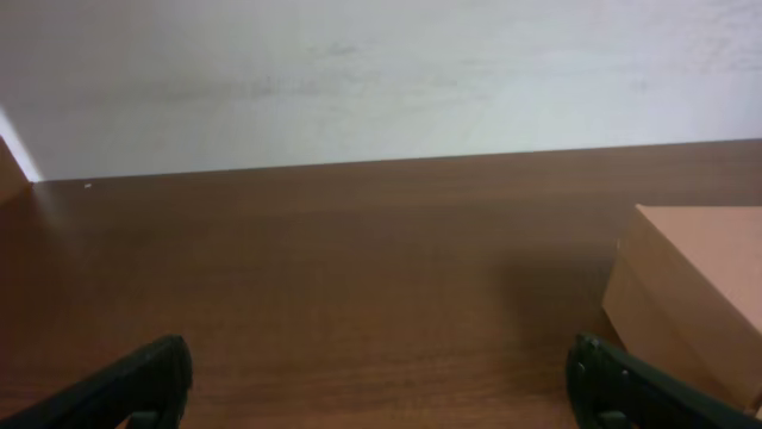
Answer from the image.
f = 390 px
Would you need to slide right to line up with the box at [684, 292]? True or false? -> True
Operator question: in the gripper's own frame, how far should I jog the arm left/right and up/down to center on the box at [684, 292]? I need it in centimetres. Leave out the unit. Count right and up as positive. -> [18.6, -7.4]
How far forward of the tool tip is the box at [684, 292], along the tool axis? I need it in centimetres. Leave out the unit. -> 12.0
